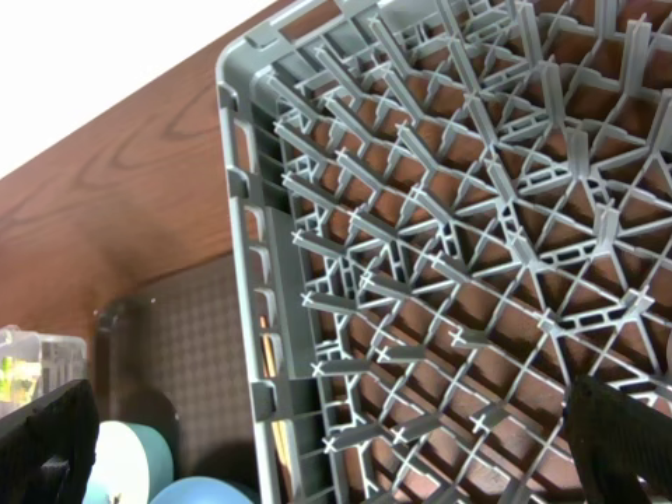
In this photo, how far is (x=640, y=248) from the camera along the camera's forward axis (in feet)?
1.039

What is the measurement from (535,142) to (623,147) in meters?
0.062

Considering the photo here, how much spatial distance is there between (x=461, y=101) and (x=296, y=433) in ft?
1.052

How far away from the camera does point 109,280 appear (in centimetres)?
61.7

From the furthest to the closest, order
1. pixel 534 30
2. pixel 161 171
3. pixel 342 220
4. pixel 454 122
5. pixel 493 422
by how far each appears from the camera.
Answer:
pixel 161 171 → pixel 342 220 → pixel 454 122 → pixel 534 30 → pixel 493 422

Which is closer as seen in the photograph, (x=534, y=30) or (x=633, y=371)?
(x=633, y=371)

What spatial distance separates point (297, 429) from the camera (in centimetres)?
37.4

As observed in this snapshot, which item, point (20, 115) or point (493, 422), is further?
point (20, 115)

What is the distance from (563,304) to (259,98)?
35.3 centimetres

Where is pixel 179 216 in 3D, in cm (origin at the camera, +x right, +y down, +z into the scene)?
(-19.8, -4.6, 57.6)

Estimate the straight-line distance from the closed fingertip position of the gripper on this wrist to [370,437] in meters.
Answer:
0.307

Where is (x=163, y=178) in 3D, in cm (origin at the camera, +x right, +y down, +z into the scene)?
(-23.1, -9.9, 60.6)

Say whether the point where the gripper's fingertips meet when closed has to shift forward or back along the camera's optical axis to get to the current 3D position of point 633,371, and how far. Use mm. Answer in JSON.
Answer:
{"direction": "forward", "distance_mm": 210}

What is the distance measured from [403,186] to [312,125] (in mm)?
128

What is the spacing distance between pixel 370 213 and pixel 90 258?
445 mm

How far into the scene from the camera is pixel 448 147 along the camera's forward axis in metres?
0.406

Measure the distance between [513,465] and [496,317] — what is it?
0.110 m

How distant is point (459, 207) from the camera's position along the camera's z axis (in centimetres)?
39.1

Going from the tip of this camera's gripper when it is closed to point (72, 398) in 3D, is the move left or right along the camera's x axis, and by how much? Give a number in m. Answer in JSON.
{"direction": "left", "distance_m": 0.054}

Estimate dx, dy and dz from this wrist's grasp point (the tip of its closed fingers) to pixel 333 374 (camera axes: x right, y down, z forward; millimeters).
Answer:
(-1, 61, 262)

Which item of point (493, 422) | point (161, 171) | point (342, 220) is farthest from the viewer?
point (161, 171)

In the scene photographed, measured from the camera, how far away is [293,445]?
0.362 meters

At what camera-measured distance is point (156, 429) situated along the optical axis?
518 mm

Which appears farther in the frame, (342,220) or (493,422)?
(342,220)

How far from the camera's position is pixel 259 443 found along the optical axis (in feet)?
1.110

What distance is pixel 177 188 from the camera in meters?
0.588

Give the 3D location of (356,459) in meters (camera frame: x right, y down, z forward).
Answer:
(0.003, 0.030, 0.065)
